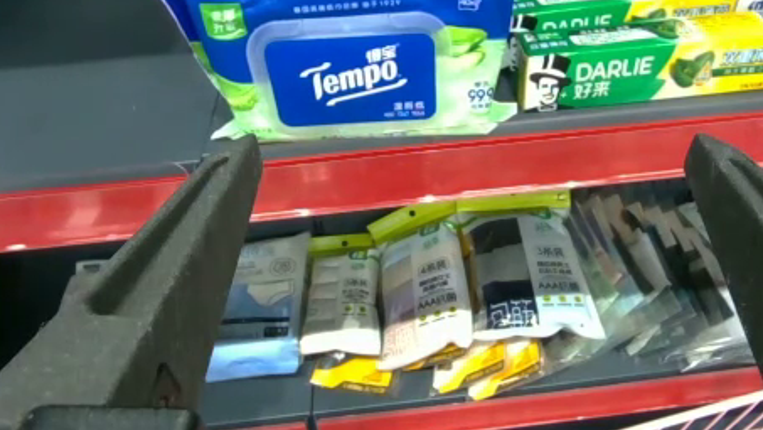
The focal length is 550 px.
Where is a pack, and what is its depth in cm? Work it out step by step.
Location: (349, 48)
Opposite edges: (197, 55), (506, 38)
Size in pixels = √((506 − 197)² + (55 − 38)²) = 309 px
True size ≈ 18.8 cm
Depth = focal length × true size / size in pixels = 550 × 18.8 / 309 = 33.5 cm
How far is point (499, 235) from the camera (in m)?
0.726
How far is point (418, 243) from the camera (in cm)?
75.0
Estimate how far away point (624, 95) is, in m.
0.405
